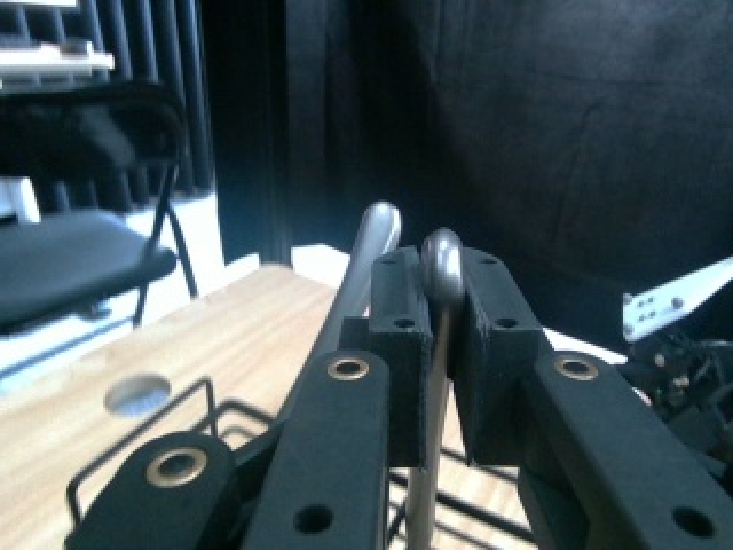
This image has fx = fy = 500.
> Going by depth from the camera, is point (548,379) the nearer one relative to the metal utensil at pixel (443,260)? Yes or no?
yes
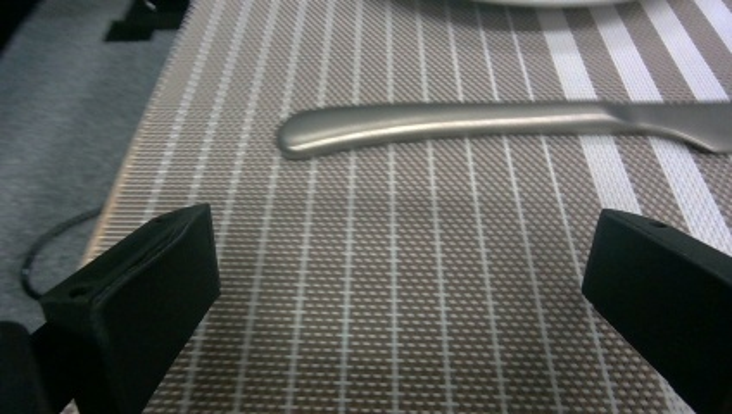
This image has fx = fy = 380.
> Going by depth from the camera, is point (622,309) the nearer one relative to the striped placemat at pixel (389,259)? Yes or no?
yes
